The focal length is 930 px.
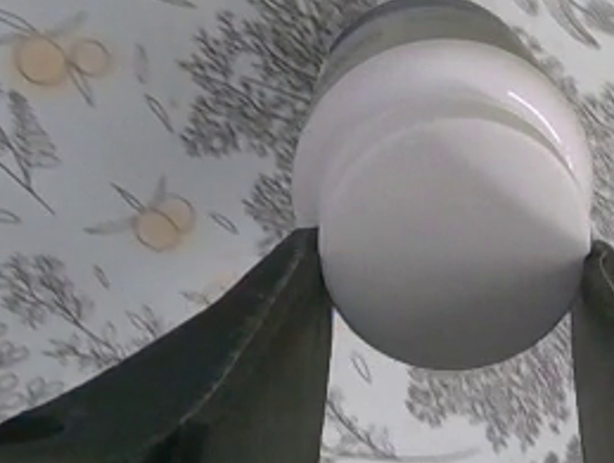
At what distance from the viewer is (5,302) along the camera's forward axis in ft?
0.791

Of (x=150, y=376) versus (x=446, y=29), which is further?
(x=446, y=29)

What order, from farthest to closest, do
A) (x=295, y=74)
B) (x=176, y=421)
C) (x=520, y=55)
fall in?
(x=295, y=74) → (x=520, y=55) → (x=176, y=421)

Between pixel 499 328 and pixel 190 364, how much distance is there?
0.175 feet

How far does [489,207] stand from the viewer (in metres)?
0.125

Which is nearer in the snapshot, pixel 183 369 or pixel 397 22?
pixel 183 369

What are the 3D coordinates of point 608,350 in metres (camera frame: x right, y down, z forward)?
(0.036, 0.014, 0.108)

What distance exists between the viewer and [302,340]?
10.6 cm

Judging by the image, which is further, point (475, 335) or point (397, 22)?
point (397, 22)

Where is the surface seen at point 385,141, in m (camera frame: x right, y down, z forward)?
(0.011, -0.012, 0.124)

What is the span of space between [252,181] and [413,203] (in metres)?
0.111

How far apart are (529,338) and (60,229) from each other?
0.160 metres

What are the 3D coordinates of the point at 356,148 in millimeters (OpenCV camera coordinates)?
(7, -12, 129)

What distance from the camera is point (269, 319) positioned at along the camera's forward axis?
0.348 feet

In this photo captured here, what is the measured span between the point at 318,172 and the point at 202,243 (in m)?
0.098

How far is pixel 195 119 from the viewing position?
227 millimetres

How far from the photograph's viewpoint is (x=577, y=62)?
224 millimetres

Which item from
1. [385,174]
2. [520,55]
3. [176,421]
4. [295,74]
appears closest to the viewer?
[176,421]

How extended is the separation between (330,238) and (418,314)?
0.016 meters

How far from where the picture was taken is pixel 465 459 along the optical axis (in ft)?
0.847

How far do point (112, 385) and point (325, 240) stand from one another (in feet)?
0.151

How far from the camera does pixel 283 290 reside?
0.116m

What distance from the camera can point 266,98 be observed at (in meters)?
0.226
